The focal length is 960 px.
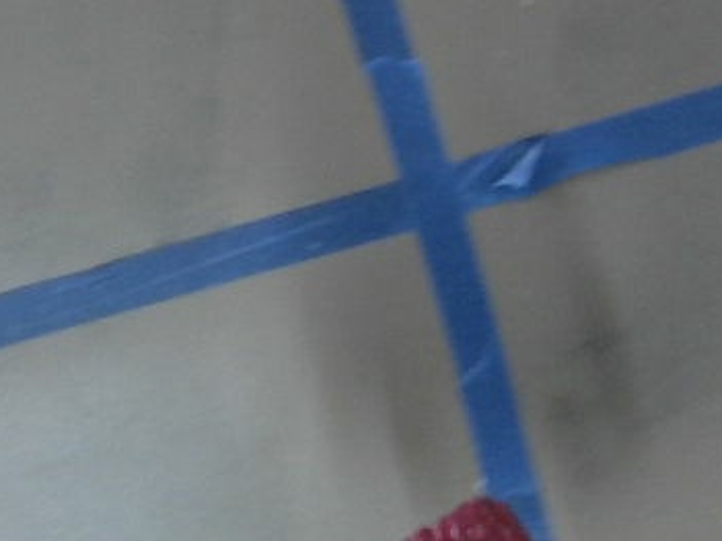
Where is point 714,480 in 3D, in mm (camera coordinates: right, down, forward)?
(70, 42, 189)

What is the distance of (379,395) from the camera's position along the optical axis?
7.30 inches

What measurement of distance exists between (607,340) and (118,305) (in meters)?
0.094

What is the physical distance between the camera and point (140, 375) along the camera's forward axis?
0.184 meters

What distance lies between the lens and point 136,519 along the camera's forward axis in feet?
0.615

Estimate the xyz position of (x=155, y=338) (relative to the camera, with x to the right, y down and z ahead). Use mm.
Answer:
(-40, 13, 183)

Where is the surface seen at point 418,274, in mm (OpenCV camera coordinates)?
(11, 1, 183)

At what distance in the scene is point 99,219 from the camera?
7.08 inches

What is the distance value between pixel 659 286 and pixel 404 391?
0.174ft

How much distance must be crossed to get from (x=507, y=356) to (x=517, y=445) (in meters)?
0.018

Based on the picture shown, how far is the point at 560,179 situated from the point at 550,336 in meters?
0.030

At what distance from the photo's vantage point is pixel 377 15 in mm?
176

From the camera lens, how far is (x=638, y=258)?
18.3cm

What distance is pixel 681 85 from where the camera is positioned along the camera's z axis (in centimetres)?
17.9

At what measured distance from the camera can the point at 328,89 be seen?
0.583 ft

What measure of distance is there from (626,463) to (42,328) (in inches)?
4.60

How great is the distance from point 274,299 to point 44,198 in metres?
0.047

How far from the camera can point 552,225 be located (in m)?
0.182
